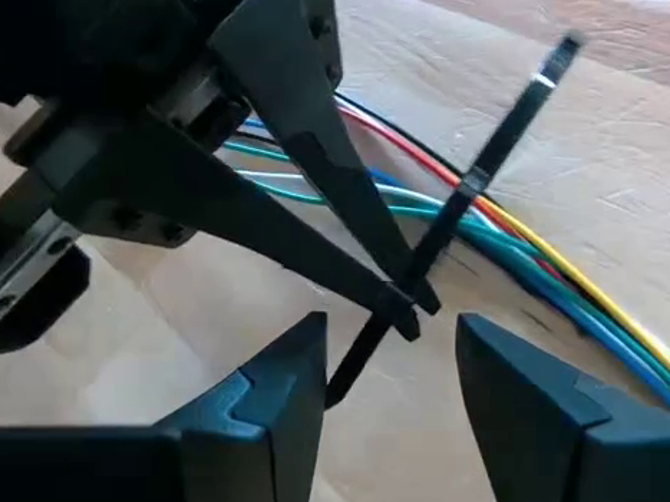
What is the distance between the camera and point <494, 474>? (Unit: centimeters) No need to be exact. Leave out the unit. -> 8
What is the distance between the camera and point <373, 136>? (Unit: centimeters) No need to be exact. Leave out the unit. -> 19
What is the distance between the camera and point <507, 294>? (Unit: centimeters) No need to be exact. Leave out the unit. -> 15
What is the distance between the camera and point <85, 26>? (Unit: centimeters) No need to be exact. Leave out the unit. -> 9
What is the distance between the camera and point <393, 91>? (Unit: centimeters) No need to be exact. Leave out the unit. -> 20
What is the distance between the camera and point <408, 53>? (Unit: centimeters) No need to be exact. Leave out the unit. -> 20
